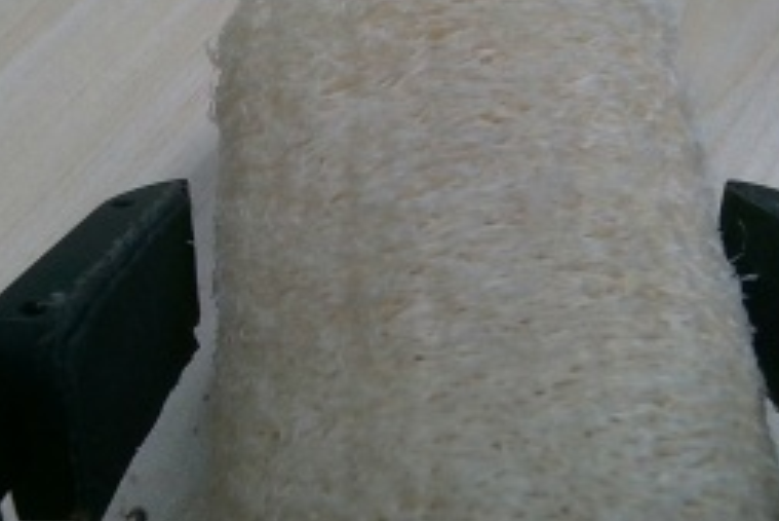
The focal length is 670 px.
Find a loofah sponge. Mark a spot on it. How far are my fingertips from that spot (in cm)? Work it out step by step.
Where the fingertips would meet: pixel (451, 220), depth ~ 11.4 cm
Loofah sponge: pixel (481, 269), depth ~ 6.0 cm
Ahead = object depth - fingertip depth = 6.0 - 11.4 = -5.4 cm
Right of the fingertips ~ -0.2 cm
Down from the fingertips ~ 0.1 cm
Straight-line distance = sqrt(ahead**2 + right**2 + down**2) = sqrt((-5.4)**2 + (-0.2)**2 + 0.1**2) = 5.4 cm
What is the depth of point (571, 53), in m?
0.069
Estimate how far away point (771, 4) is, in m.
0.142
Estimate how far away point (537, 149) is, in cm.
6.5
